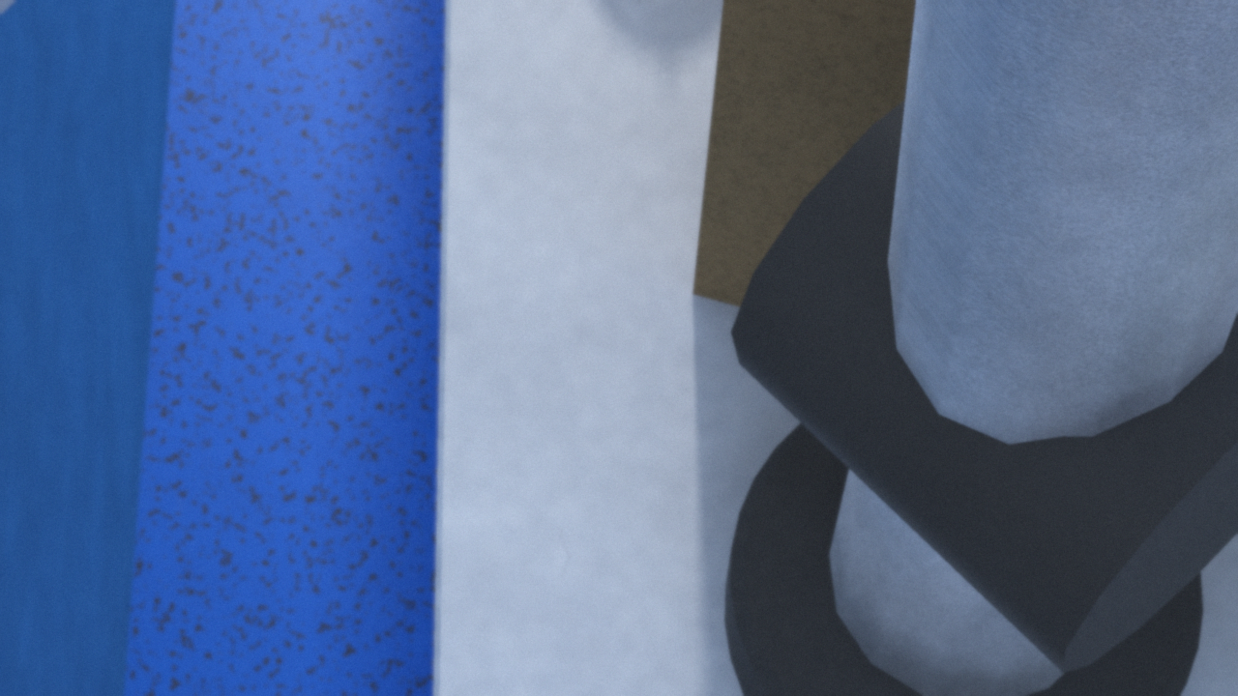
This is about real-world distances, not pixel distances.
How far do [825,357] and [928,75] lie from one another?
5.52 inches

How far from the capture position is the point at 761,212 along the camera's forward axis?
0.842 meters

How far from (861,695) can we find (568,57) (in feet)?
0.861

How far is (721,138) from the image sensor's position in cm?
81.3

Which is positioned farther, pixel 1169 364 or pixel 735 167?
pixel 735 167

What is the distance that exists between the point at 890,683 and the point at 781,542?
54 mm

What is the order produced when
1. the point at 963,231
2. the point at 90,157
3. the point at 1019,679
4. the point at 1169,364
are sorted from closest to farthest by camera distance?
the point at 963,231, the point at 1169,364, the point at 1019,679, the point at 90,157

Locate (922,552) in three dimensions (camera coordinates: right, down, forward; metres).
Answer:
(0.080, 0.054, 0.724)

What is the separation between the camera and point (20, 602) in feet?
4.101

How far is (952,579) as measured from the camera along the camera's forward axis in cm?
72.6

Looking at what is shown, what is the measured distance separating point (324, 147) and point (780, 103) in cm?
98.8

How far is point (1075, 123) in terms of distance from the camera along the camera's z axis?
0.509 meters

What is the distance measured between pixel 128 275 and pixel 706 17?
0.711 metres

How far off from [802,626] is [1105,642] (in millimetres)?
131

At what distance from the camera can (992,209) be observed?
555 mm

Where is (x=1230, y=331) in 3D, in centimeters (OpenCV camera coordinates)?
(14.3, -0.4, 64.1)

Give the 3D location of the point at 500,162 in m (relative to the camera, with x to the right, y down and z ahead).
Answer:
(-0.040, -0.062, 0.919)

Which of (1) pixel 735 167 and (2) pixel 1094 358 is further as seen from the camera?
(1) pixel 735 167

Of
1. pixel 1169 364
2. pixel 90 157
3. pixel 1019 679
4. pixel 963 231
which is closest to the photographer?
pixel 963 231

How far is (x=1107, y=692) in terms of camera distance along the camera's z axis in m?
0.797

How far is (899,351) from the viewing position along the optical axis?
25.87 inches

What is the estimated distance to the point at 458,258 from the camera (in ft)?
2.957
